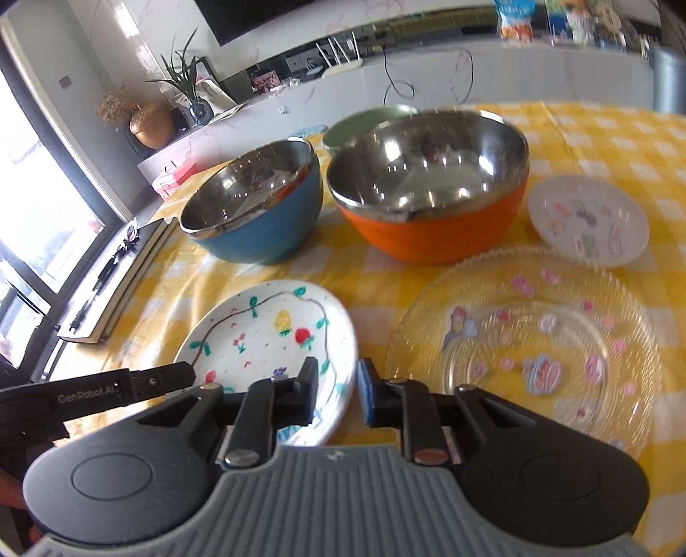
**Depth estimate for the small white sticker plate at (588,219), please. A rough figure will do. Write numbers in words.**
Seventeen centimetres.

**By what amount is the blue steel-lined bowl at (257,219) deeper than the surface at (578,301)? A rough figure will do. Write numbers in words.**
Six centimetres.

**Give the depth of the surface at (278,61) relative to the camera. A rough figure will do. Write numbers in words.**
One hundred thirty-nine centimetres.

